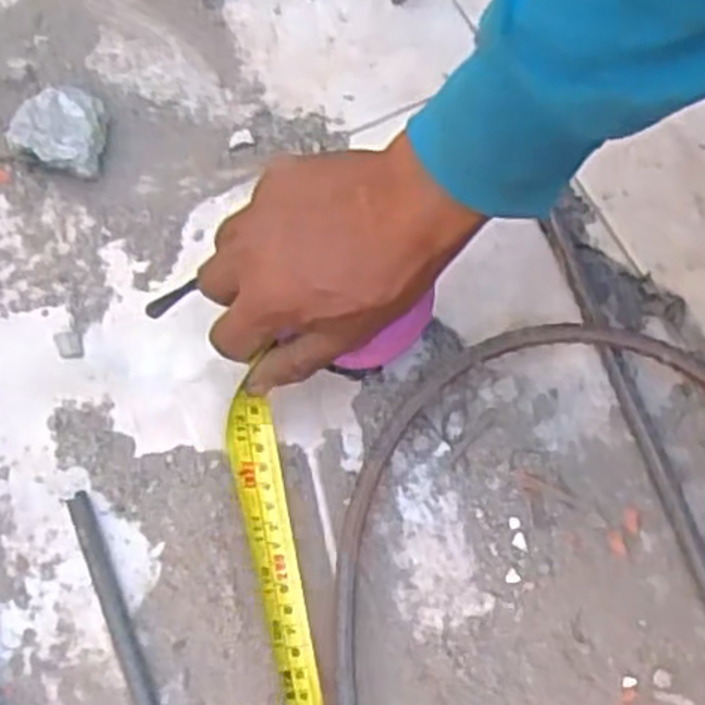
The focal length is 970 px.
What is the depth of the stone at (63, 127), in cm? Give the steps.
Edge pixels: (5, 132), (108, 132)
Physical size ≈ 5.8 cm
Size in the image = 108 − 5 = 103 px
Distance from the camera = focal length × physical size / size in the image = 970 × 5.8 / 103 = 54.6 cm
